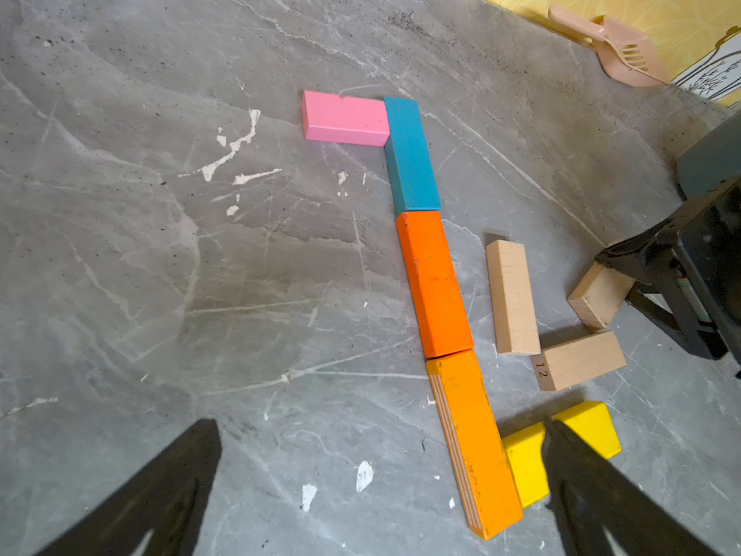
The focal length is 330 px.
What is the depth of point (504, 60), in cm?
34.9
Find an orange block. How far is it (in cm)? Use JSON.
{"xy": [491, 501], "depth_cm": 17.8}
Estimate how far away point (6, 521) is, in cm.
12.6
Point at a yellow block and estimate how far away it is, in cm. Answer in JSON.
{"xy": [586, 417], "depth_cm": 21.7}
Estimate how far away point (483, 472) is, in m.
0.182
